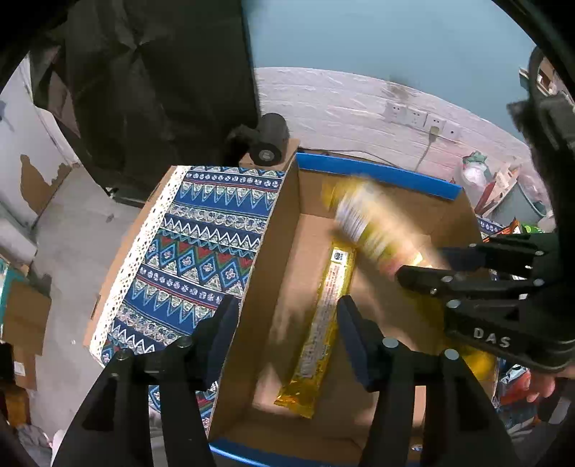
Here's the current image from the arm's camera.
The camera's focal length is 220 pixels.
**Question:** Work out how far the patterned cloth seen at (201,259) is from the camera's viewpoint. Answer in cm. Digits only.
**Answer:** 31.2

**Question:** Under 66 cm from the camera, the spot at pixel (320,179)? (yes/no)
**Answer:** yes

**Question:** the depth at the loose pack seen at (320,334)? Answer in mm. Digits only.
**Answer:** 213

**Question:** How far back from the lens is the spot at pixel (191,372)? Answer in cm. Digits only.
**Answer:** 6.4

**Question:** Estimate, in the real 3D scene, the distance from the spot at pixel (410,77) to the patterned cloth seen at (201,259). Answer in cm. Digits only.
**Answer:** 84.1

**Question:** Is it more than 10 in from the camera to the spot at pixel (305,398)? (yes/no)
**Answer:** no

